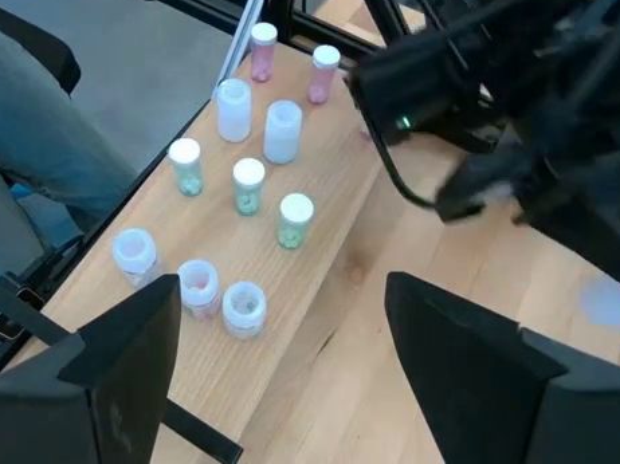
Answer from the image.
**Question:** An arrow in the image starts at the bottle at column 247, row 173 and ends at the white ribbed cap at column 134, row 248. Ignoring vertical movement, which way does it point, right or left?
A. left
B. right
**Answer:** A

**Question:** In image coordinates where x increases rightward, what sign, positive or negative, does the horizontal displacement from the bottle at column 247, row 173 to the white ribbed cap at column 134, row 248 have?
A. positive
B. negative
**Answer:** B

